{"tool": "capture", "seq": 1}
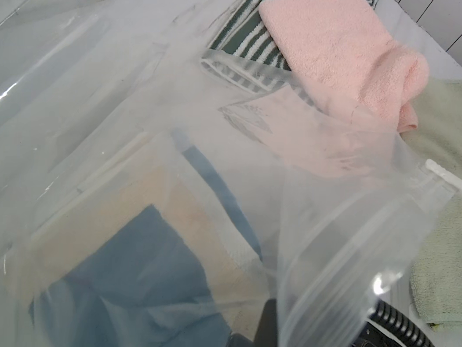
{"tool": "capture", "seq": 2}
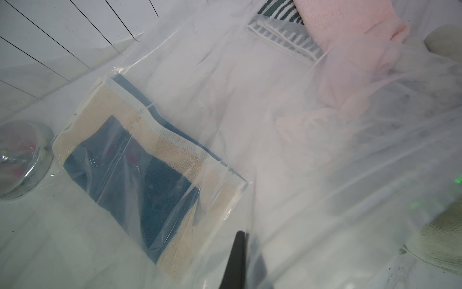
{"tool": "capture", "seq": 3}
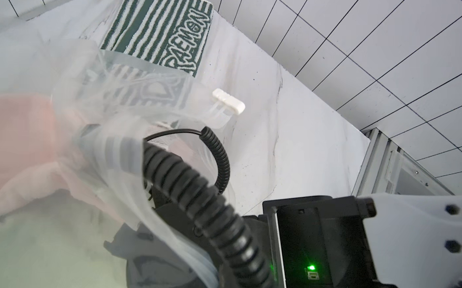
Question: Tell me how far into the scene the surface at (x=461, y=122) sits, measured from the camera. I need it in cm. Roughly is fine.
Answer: That's 49 cm.

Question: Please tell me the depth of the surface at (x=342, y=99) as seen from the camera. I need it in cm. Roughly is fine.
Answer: Its depth is about 58 cm.

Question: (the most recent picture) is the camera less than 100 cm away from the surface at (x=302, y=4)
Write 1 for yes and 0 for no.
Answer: 1

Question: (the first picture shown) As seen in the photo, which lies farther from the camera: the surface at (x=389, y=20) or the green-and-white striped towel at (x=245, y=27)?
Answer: Probably the surface at (x=389, y=20).

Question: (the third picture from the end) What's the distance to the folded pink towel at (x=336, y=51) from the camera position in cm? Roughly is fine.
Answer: About 39 cm from the camera.

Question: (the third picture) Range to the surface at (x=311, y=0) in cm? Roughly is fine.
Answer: Its depth is about 49 cm.

